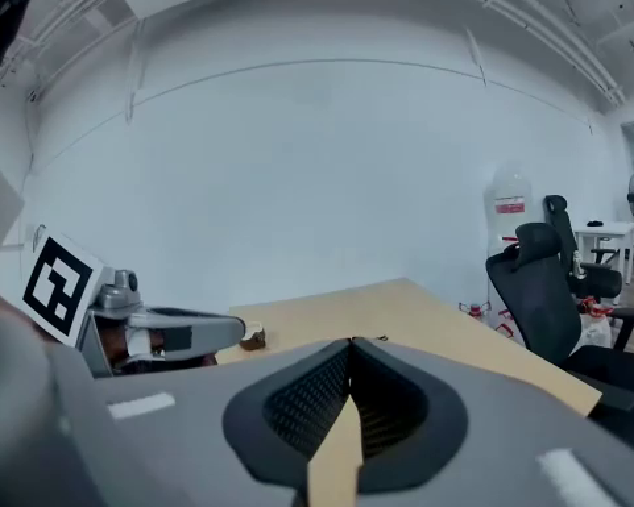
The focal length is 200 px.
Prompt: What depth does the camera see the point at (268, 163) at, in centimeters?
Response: approx. 99.3 cm

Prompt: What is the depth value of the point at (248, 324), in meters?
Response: approx. 0.709 m

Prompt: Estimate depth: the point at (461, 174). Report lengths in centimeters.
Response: approx. 97.4 cm

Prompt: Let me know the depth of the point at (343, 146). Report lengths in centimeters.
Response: approx. 97.4 cm

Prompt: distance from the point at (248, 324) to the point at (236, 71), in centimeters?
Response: approx. 138.7 cm

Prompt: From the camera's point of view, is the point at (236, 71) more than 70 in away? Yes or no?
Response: no

